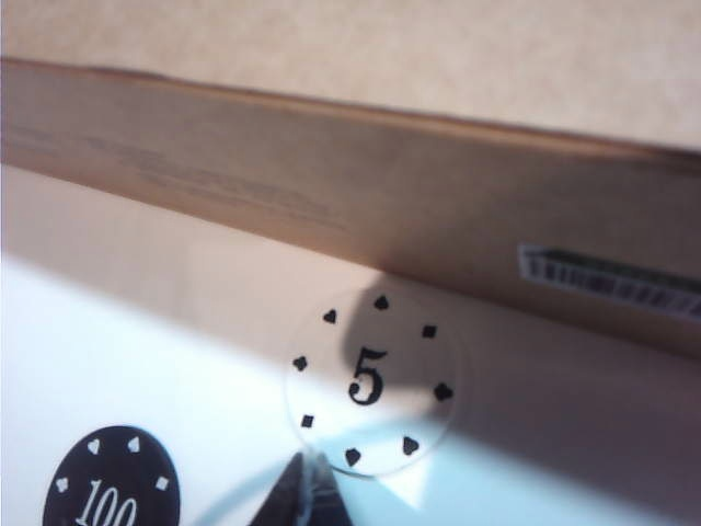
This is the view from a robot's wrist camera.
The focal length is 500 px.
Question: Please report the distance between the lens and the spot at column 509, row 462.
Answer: 3.7 in.

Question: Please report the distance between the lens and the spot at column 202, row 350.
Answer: 4.8 in.

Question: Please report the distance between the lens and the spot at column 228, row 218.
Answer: 4.7 in.

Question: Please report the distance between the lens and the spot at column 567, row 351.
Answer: 3.8 in.

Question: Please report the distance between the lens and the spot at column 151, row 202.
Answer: 5.3 in.

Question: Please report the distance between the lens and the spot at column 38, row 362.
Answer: 5.4 in.

